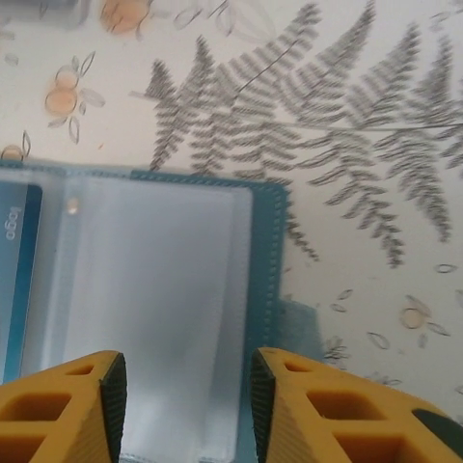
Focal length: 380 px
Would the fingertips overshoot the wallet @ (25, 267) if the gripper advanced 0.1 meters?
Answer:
Yes.
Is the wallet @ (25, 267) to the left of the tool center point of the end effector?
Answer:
Yes.
